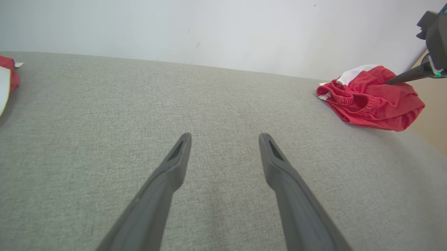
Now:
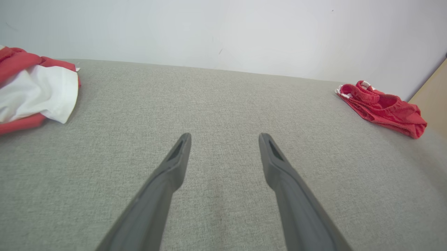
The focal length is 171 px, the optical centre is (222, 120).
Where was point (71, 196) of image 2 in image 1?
out of view
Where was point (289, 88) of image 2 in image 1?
[270, 86]
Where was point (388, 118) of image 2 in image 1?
[365, 118]
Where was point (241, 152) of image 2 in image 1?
[212, 166]
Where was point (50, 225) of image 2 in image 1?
out of view
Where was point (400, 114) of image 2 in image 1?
[378, 112]
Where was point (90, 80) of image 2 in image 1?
[33, 78]
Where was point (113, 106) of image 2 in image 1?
[55, 111]
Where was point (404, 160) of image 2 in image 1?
[386, 163]
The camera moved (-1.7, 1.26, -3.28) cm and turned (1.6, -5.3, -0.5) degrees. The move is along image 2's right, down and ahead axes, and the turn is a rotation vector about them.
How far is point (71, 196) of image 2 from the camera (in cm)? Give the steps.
In image 1: out of view, so can't triangulate
Depth by eye ~ 13.5 cm
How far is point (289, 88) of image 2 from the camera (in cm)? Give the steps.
In image 1: (270, 86)
Lens distortion: small
Corrected for the turn = (270, 86) rotated by (-1.6, 5.3, 0.5) degrees = (288, 90)
Shift in y = 90 - 88 = 2 px, too small to triangulate
Depth by eye ~ 39.1 cm
